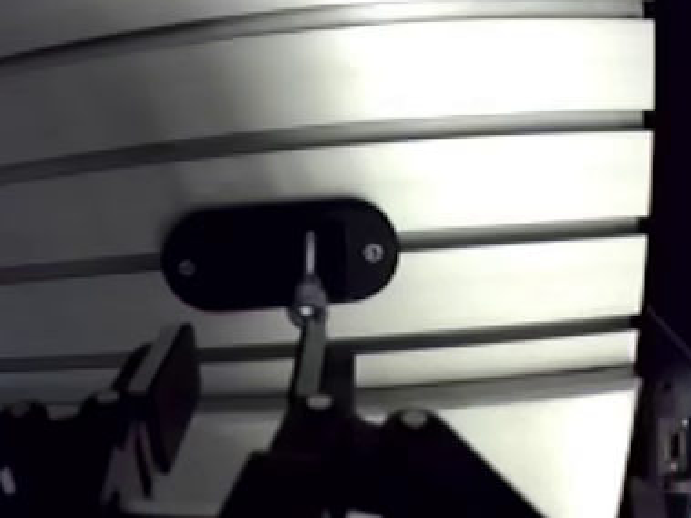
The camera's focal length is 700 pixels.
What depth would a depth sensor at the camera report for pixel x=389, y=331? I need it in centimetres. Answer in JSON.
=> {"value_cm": 32.2}
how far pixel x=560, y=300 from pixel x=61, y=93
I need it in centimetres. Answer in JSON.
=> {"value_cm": 24.5}
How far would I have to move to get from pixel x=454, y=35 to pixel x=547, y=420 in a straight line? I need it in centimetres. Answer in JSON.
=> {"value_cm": 18.6}
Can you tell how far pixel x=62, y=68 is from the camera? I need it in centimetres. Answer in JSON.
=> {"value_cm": 27.8}
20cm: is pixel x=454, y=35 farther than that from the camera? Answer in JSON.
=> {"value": true}
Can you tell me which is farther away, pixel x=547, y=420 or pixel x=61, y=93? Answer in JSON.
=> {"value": "pixel x=547, y=420"}
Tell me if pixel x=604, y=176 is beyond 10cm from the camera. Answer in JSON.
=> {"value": true}
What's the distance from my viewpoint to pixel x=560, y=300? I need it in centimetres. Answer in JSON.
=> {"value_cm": 31.7}
